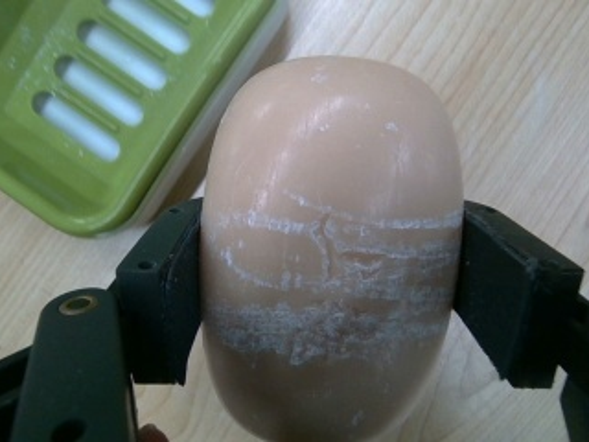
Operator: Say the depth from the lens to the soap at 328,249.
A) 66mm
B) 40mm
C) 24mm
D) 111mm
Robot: A)
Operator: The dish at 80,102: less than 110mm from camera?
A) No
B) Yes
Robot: A)
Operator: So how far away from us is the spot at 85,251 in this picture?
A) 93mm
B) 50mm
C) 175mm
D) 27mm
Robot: C)
